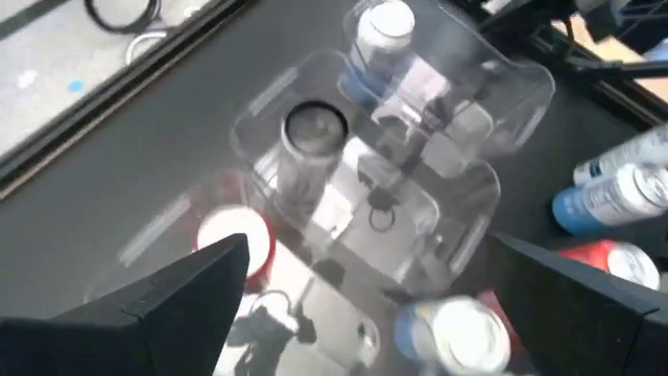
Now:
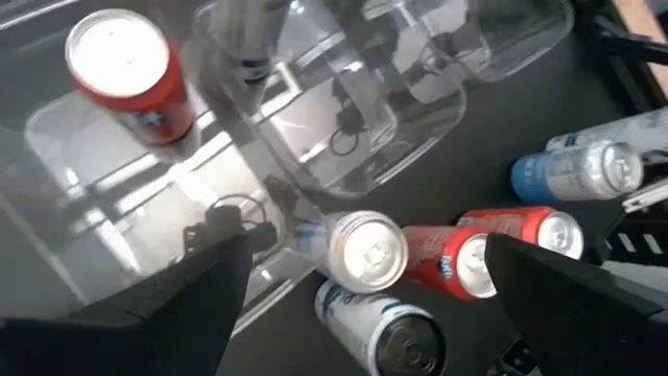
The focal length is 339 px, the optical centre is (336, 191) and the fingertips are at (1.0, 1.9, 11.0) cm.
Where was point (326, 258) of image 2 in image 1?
[438, 361]
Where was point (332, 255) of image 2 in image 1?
[443, 353]
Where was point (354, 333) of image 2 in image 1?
out of view
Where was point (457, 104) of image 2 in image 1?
[493, 183]
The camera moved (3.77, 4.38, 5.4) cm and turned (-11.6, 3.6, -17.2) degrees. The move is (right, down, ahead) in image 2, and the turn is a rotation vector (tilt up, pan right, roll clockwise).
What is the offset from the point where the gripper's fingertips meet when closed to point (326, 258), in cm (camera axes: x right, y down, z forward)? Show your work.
In image 1: (438, 361)
Lens distortion: small
With the camera's turn undone = (438, 361) rotated by (11.6, -3.6, 17.2) degrees = (368, 298)
Disparity in x = 368 - 326 = 42 px
Pixels from centre = 368 - 336 = 32 px
Depth = (focal length × move right - pixels from centre × move ahead) / disparity = (339 × 3.77 - 32 × 5.4) / 42 = (1278.03 - 172.8) / 42 = 1105.23 / 42 = 26.3 cm
Right of the camera = (x - centre x) × depth / focal length = (326 - 336) × 26.3 / 339 = -0.8 cm
Down from the camera = (y - centre y) × depth / focal length = (258 - 191) × 26.3 / 339 = 5.2 cm
Offset = (right, down, depth) - fingertips = (-0.8, 5.2, 26.3) - (1.0, 1.9, 11.0) = (-1.8, 3.3, 15.3) cm
Between the fingers? no
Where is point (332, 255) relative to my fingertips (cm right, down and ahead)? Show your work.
In image 1: (443, 353)
Lens distortion: small
With the camera's turn undone = (443, 353) rotated by (11.6, -3.6, 17.2) degrees = (375, 293)
Disparity in x = 375 - 332 = 43 px
Pixels from centre = 375 - 336 = 39 px
Depth = (focal length × move right - pixels from centre × move ahead) / disparity = (339 × 3.77 - 39 × 5.4) / 43 = (1278.03 - 210.6) / 43 = 1067.43 / 43 = 24.8 cm
Right of the camera = (x - centre x) × depth / focal length = (332 - 336) × 24.8 / 339 = -0.3 cm
Down from the camera = (y - centre y) × depth / focal length = (255 - 191) × 24.8 / 339 = 4.7 cm
Offset = (right, down, depth) - fingertips = (-0.3, 4.7, 24.8) - (1.0, 1.9, 11.0) = (-1.3, 2.8, 13.8) cm
Between the fingers? no
